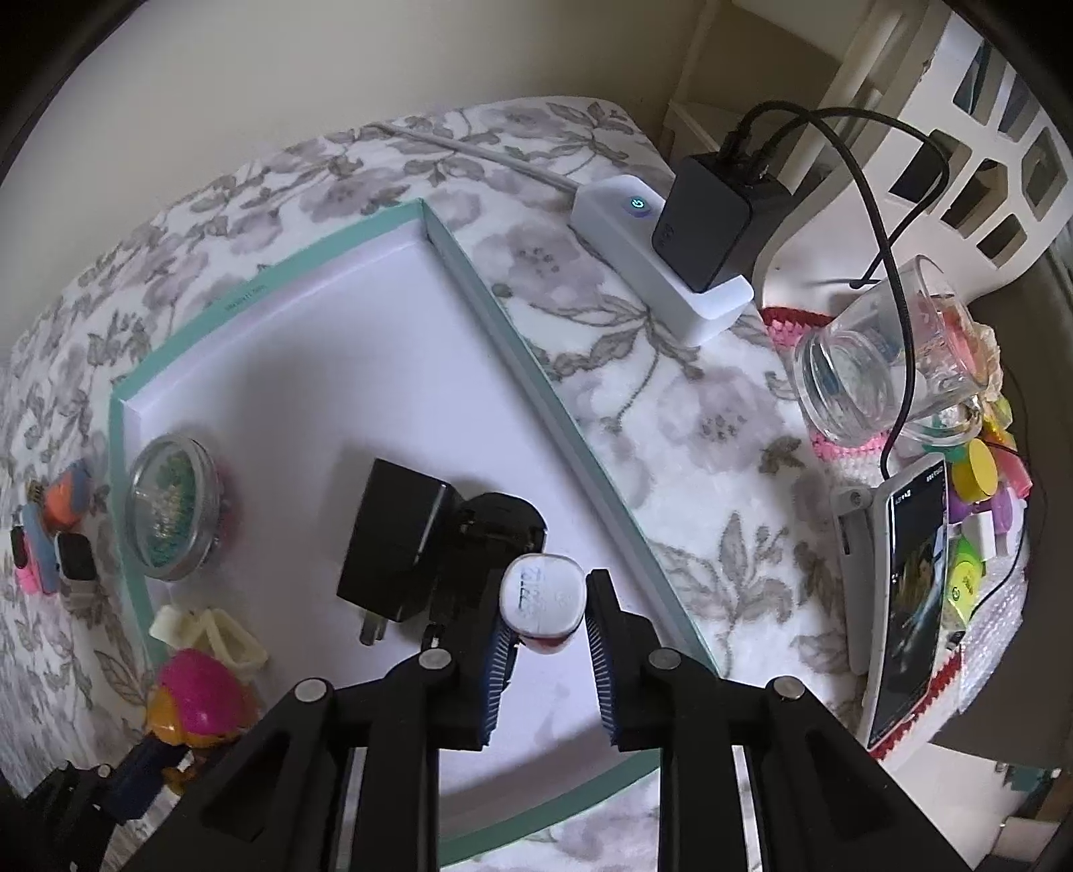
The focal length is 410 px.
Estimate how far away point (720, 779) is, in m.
0.04
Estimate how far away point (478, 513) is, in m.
0.15
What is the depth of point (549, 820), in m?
0.12
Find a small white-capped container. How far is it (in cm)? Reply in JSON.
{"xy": [540, 597], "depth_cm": 9.4}
